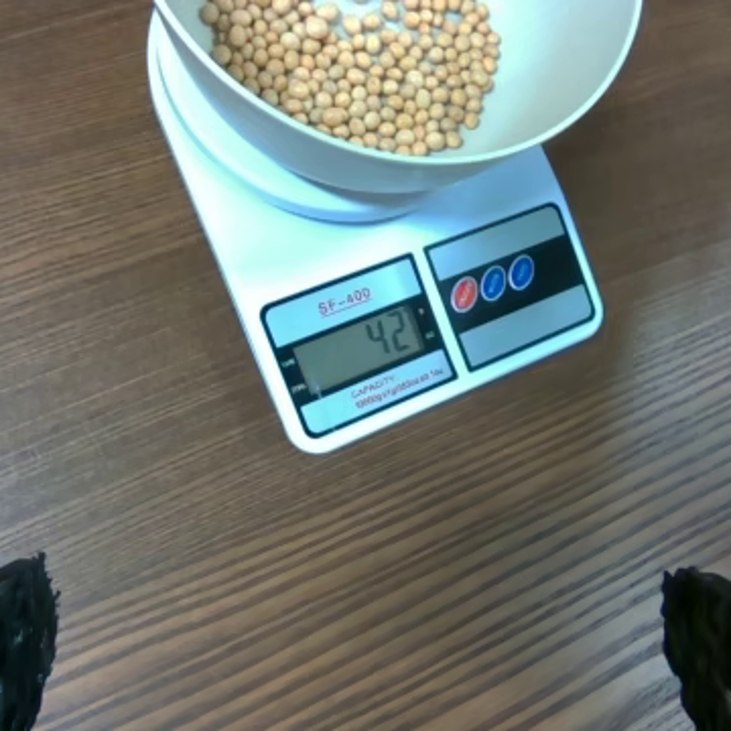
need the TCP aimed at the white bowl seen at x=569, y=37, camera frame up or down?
up
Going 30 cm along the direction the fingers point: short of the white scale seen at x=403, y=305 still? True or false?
False.
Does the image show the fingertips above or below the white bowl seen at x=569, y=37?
Below.
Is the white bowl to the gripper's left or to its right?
right
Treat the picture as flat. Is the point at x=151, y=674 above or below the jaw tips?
Below.
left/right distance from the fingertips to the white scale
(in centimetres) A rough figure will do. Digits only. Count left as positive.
-1
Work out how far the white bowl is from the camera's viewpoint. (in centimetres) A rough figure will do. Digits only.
24
